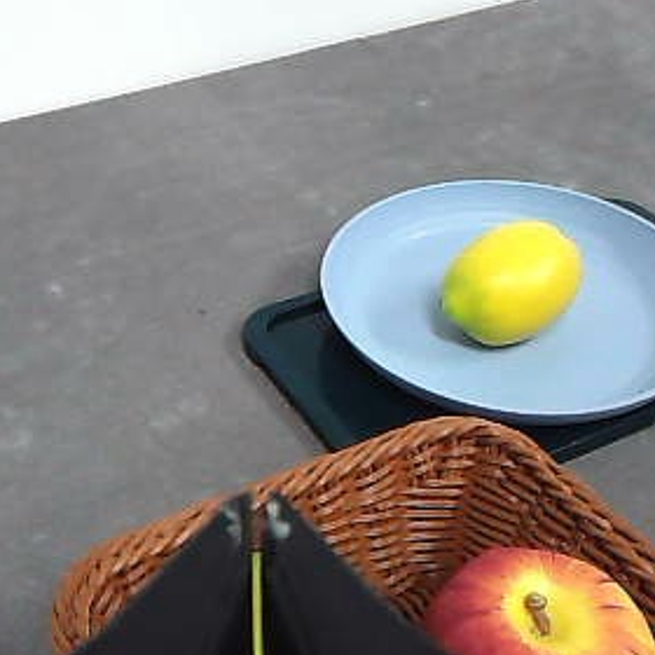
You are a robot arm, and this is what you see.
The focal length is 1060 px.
The real-world width of the lemon located at (515, 277) is close to 0.069 meters.
